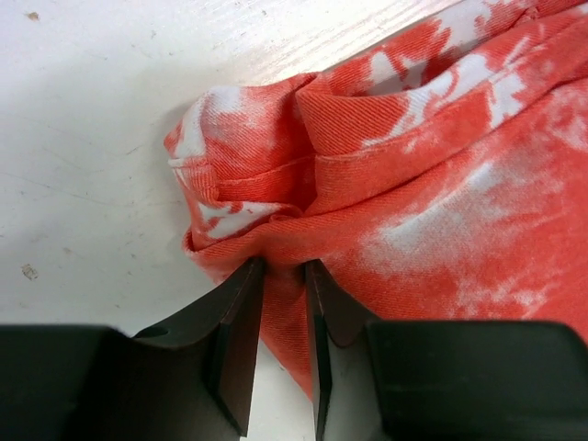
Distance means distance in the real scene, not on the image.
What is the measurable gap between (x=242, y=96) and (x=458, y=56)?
0.09m

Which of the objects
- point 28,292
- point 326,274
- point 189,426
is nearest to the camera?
point 189,426

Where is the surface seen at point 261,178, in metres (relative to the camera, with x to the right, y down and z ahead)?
(-0.013, -0.018, 0.137)

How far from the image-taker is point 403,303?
0.513 feet

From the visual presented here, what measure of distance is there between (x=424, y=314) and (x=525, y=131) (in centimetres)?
8.8

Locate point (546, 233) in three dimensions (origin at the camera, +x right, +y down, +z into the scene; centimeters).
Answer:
(11.2, 0.4, 15.9)

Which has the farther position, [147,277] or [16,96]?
[147,277]

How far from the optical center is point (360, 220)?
5.41 inches

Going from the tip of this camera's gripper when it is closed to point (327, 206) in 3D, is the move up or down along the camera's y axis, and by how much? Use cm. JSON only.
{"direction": "up", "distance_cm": 2.4}

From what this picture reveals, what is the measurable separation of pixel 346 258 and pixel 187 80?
0.09 metres

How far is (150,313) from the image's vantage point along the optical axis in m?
0.16

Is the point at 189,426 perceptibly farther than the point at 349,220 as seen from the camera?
No

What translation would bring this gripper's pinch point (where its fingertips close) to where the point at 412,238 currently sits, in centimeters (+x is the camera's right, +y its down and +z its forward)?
(5.5, -1.1, 0.2)

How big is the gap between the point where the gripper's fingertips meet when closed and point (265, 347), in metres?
0.06

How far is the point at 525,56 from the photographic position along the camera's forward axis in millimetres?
136

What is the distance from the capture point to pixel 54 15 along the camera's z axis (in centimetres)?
12.4

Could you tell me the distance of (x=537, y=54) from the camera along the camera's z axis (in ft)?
0.45

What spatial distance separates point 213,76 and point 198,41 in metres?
0.01

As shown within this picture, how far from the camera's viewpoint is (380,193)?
0.14 meters

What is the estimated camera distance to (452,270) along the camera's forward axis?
158mm

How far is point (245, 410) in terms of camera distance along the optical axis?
109mm

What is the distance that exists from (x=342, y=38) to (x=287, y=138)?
48 millimetres

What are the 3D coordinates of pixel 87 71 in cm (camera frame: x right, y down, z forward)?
(-7.7, -5.7, 13.0)

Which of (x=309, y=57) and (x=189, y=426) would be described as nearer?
(x=189, y=426)

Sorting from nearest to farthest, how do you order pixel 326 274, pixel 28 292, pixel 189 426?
1. pixel 189 426
2. pixel 326 274
3. pixel 28 292

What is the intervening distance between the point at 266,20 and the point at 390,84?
54mm

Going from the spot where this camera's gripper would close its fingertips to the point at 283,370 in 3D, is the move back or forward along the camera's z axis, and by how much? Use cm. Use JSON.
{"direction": "forward", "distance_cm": 3.6}
